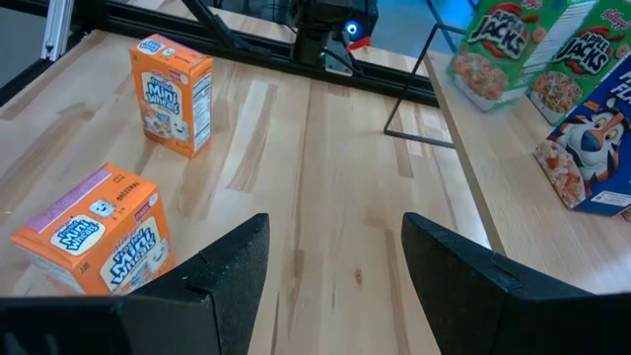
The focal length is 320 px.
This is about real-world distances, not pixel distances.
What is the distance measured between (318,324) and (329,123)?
310 millimetres

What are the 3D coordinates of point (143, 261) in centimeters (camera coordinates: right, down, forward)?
(-13.4, 6.7, 24.9)

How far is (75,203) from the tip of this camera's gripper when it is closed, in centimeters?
18.6

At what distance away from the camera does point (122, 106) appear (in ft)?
1.432

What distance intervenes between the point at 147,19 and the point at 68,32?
128 millimetres

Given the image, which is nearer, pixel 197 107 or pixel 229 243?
pixel 229 243

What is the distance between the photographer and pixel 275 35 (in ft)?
2.152

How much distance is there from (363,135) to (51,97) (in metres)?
0.438

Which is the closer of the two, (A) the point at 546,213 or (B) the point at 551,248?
(B) the point at 551,248

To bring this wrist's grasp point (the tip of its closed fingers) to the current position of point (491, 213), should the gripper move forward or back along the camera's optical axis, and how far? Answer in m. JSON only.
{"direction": "forward", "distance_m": 0.135}

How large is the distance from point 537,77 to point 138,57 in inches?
17.91

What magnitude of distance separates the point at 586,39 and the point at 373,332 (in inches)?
14.68

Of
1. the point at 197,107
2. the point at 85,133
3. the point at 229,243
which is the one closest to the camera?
the point at 229,243

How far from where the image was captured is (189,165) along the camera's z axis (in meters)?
0.397

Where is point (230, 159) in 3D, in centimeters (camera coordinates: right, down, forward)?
(-11.0, -2.3, 41.8)

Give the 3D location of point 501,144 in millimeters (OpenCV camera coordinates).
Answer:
(183, -32, 312)

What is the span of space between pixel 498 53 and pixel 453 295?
0.318m

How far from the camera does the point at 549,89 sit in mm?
366

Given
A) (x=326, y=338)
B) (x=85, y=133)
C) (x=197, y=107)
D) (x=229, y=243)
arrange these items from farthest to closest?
(x=85, y=133) → (x=197, y=107) → (x=326, y=338) → (x=229, y=243)

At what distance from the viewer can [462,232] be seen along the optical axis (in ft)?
1.394

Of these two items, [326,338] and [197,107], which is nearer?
[326,338]

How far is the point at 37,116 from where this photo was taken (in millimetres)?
393

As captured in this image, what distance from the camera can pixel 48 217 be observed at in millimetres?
191

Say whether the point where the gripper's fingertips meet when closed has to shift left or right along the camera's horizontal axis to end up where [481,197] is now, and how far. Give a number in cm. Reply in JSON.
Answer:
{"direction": "right", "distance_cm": 12.4}

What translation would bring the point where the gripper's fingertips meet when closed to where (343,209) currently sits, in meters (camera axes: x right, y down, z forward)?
(0.026, 0.023, 0.296)

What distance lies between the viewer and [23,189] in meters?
0.326

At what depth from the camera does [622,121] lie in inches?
9.23
